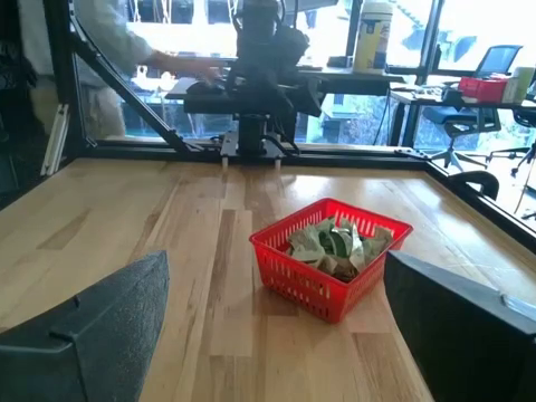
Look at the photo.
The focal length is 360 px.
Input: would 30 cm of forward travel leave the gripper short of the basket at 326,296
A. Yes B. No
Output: B
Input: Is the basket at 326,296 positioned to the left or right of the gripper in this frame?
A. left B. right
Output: B
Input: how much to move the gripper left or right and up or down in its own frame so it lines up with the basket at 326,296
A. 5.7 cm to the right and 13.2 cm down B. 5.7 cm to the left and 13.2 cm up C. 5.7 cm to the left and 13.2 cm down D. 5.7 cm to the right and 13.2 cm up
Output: A
